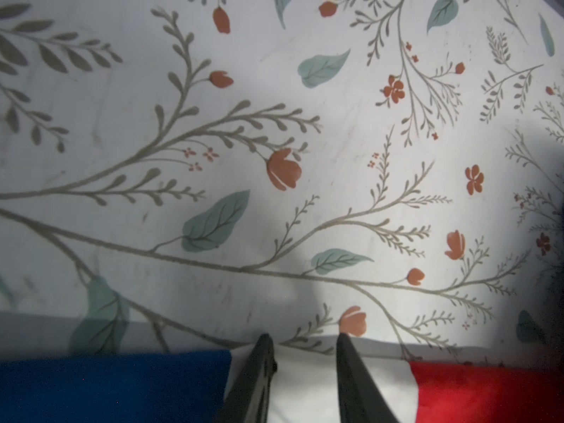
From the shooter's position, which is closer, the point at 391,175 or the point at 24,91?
the point at 24,91

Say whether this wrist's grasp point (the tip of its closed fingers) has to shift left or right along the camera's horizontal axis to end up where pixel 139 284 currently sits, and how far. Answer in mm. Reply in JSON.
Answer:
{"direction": "left", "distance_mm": 59}

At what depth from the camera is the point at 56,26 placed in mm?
88

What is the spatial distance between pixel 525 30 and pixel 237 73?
204mm

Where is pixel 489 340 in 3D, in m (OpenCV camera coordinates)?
(0.122, 0.071, 0.130)

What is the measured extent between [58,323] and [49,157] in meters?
0.05

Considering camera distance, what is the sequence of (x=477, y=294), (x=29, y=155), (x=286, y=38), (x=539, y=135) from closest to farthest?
(x=29, y=155) < (x=286, y=38) < (x=477, y=294) < (x=539, y=135)

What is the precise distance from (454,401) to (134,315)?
0.14 m

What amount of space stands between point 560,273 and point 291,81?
21.7 centimetres

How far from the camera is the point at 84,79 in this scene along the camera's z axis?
0.293 feet

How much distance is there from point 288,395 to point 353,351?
37 millimetres

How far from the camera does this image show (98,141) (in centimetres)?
9.0

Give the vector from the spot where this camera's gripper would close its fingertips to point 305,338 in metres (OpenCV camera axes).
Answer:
(0.002, 0.002, 0.009)

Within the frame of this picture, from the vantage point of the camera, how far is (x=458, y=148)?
13.0cm

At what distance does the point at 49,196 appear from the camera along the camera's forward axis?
0.09 meters

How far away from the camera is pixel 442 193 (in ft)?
0.41

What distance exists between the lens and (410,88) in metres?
0.12

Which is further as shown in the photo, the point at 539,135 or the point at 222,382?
the point at 539,135

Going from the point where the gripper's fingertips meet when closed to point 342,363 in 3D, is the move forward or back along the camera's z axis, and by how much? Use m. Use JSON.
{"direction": "back", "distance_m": 0.018}

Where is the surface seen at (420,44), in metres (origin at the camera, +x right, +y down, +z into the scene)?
(0.078, -0.088, 0.127)

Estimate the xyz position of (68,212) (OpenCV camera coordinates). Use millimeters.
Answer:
(-71, 0, 87)

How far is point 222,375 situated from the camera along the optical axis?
0.296ft

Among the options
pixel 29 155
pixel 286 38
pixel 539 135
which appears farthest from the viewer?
pixel 539 135

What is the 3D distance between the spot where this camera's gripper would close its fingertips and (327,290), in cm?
2.4

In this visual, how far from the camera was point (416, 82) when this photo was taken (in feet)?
0.41

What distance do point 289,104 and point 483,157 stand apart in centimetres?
12.4

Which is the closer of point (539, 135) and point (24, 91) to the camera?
point (24, 91)
